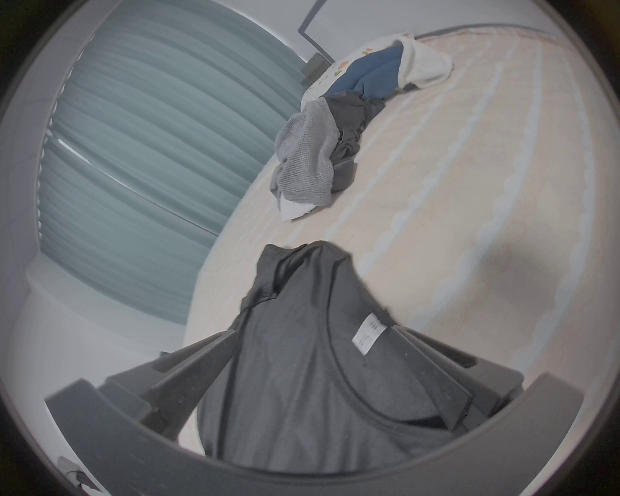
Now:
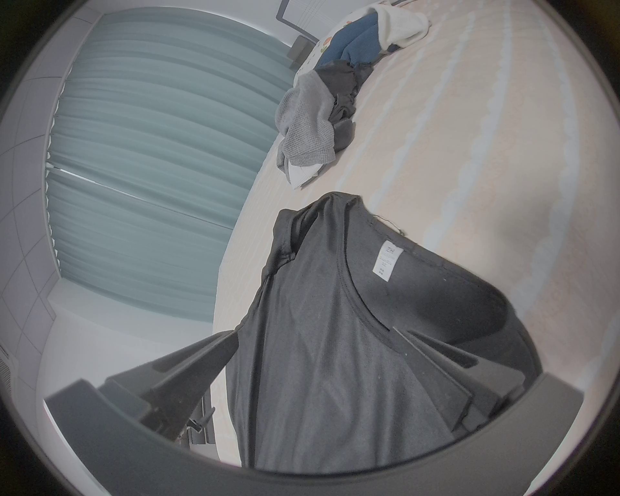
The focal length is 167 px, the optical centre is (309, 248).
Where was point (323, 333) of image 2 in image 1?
[297, 385]
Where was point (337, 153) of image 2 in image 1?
[333, 195]
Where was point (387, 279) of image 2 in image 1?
[364, 353]
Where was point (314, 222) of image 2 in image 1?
[299, 267]
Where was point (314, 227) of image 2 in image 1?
[299, 272]
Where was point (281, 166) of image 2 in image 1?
[274, 190]
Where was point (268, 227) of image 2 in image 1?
[253, 252]
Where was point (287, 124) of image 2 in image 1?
[286, 154]
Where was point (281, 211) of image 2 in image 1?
[267, 246]
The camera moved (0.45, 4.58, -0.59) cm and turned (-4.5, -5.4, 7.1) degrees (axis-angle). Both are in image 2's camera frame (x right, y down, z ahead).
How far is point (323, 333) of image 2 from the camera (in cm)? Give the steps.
In image 1: (297, 385)
Lens distortion: too large to triangulate
Estimated depth ≈ 16.9 cm
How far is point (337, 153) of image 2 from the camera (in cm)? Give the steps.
In image 1: (333, 195)
Lens distortion: too large to triangulate
Estimated depth ≈ 26.1 cm
